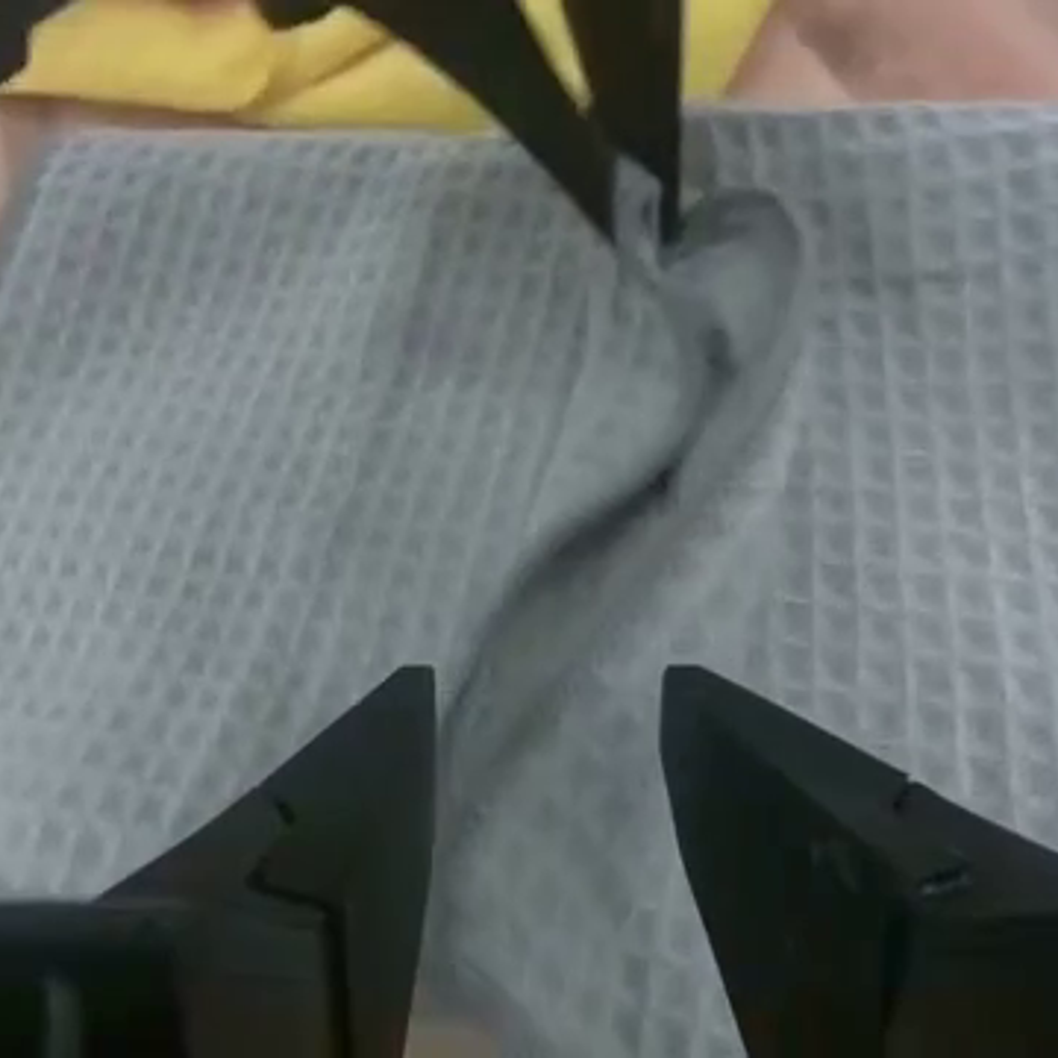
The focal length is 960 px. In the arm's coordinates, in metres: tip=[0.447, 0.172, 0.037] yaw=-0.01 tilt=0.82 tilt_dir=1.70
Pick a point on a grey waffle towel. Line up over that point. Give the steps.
Grey waffle towel: pixel (315, 401)
Spot straight below the gripper: (570, 786)
Gap right in the image ~ -0.048 m
Gap up in the image ~ 0.081 m
Image right, in the arm's axes = (cos(yaw), sin(yaw)) = (cos(-0.01), sin(-0.01)) = (1.000, -0.010)
Image up, in the arm's axes = (-sin(yaw), cos(yaw)) = (0.010, 1.000)
Move = gap right * image right + gap up * image up = -0.048 * (1.000, -0.010) + 0.081 * (0.010, 1.000) = (-0.047, 0.081) m
New position = tip + move = (0.447, 0.172) + (-0.047, 0.081) = (0.400, 0.253) m
Distance to move = sqrt((-0.047)**2 + 0.081**2) = 0.094 m
Lined up already (within 0.02 m)? 0.094 >= 0.02, so no
